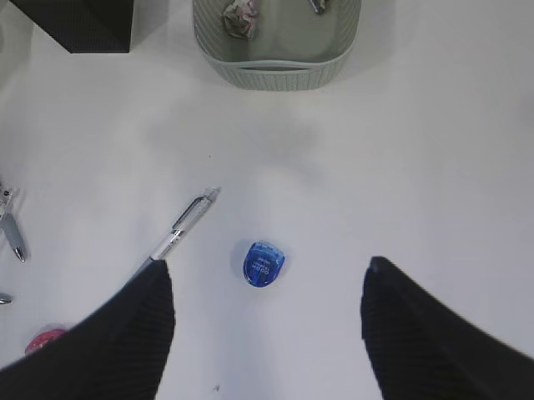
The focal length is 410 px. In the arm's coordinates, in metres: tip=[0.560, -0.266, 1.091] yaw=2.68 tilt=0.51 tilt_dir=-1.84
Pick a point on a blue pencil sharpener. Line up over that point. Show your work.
Blue pencil sharpener: pixel (264, 262)
Where the gripper would land: (290, 230)
Offset right in the image ≈ -0.025 m
Offset up in the image ≈ -0.030 m
Image right, in the arm's axes = (cos(yaw), sin(yaw)) = (cos(2.68), sin(2.68)) = (-0.895, 0.445)
Image up, in the arm's axes = (-sin(yaw), cos(yaw)) = (-0.445, -0.895)
Move = offset right × image right + offset up × image up = -0.025 × (-0.895, 0.445) + (-0.030) × (-0.445, -0.895) = (0.036, 0.016) m
Goal = tip + move = (0.560, -0.266) + (0.036, 0.016) = (0.596, -0.250) m
Length of the move = √(0.036² + 0.016²) = 0.039 m
Lined up before moving (within 0.02 m)? 0.039 ≥ 0.02, so no
